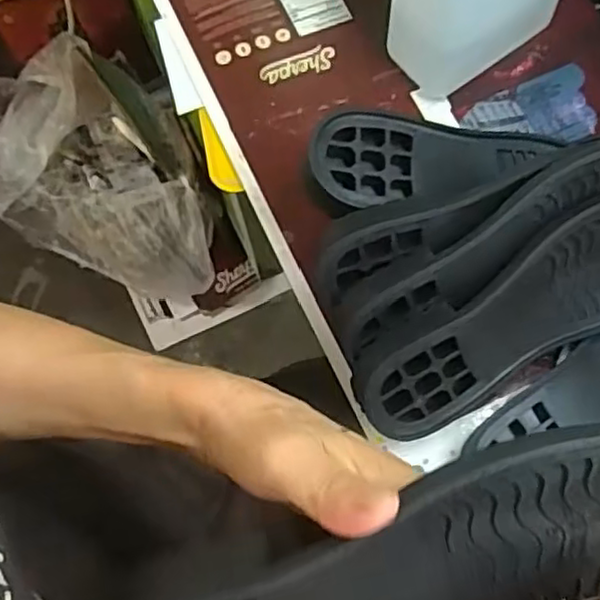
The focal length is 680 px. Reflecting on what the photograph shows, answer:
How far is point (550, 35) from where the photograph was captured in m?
0.554

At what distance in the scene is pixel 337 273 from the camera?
0.407m

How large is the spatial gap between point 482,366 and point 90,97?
1.004 metres

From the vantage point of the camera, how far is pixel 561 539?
242mm

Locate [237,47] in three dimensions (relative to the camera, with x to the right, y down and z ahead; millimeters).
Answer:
(-47, -196, 556)

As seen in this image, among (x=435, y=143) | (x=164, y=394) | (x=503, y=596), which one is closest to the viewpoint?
(x=503, y=596)

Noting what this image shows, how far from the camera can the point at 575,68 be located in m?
0.539

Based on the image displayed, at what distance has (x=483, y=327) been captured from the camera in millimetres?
383

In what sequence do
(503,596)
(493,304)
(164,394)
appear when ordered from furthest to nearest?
(493,304)
(164,394)
(503,596)

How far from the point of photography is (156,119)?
1164 millimetres

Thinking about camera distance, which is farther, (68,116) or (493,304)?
(68,116)

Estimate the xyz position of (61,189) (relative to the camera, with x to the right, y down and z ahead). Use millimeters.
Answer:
(-379, -174, 1151)

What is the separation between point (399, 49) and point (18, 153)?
2.520 feet

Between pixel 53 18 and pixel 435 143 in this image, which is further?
pixel 53 18

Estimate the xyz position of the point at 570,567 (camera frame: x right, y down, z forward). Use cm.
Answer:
(10.3, 10.2, 24.5)

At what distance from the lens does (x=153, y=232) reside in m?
1.120

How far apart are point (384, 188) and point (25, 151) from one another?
84.0 cm

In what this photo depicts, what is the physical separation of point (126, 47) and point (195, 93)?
2.552 feet

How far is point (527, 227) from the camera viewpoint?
1.270 ft

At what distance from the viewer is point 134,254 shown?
1104 millimetres

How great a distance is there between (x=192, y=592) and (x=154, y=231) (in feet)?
3.059

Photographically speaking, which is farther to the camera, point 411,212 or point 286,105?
point 286,105

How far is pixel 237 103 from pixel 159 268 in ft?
2.027
